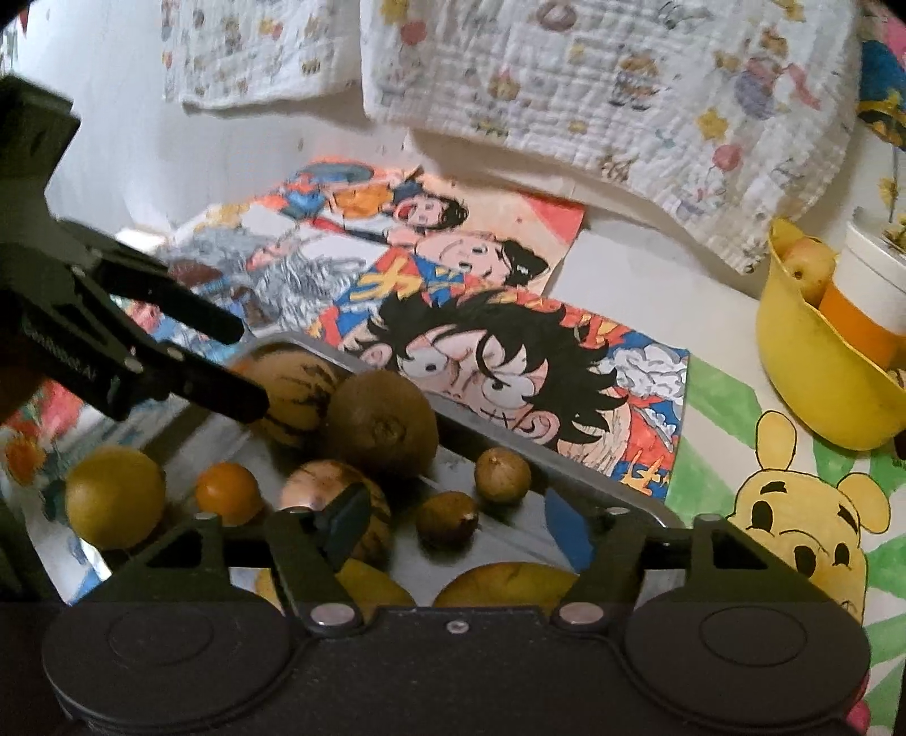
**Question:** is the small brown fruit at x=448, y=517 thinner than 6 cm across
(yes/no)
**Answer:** Yes

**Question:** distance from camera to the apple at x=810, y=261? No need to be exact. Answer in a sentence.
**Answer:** From where the picture was taken, the apple at x=810, y=261 is about 24 cm away.

